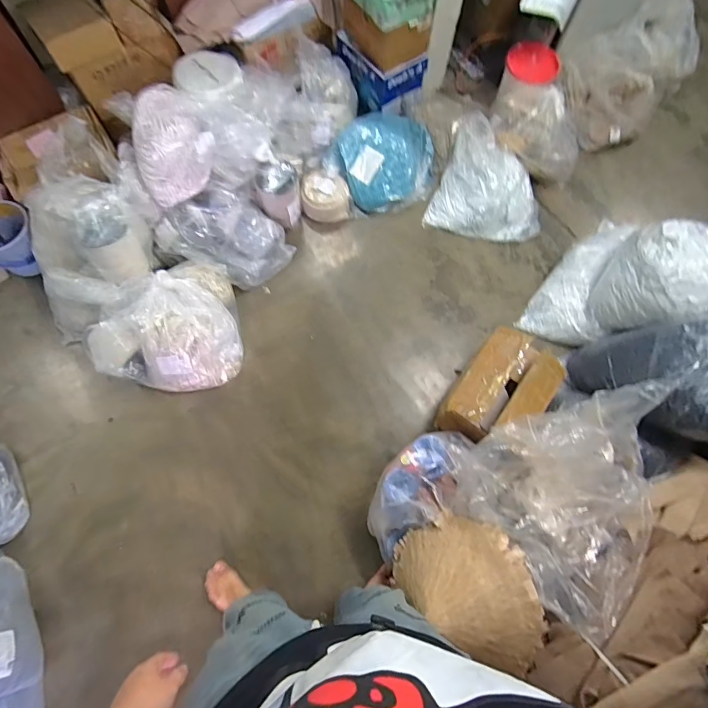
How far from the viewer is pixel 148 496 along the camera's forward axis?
1298mm

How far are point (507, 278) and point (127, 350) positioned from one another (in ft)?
4.330

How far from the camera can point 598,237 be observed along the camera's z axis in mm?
1419

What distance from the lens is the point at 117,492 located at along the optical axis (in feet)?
4.274

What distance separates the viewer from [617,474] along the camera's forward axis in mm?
996

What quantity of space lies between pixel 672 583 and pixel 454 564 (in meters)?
0.446

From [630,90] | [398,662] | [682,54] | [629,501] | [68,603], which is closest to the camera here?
[398,662]

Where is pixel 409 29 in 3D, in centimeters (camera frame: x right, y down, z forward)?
(19.7, -115.0, 148.5)

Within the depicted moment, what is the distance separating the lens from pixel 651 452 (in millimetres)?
1144

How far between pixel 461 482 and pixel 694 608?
49.6 cm

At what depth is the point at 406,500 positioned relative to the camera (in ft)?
3.536

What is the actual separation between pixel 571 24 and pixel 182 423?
2029 millimetres

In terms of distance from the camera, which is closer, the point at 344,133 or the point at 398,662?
the point at 398,662

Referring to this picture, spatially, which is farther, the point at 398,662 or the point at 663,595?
the point at 663,595

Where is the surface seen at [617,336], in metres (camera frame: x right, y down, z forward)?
(0.827, -0.055, 1.317)

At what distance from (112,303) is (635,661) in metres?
1.579

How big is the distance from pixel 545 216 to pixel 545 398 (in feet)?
2.789

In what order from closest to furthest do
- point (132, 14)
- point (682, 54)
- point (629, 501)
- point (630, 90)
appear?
point (629, 501), point (132, 14), point (630, 90), point (682, 54)

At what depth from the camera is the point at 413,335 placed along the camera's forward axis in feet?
4.896

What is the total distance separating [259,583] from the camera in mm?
1192

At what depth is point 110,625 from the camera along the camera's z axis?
46.80 inches

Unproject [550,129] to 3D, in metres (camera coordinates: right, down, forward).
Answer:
(0.746, -0.851, 1.591)

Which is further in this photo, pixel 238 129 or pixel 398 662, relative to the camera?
pixel 238 129
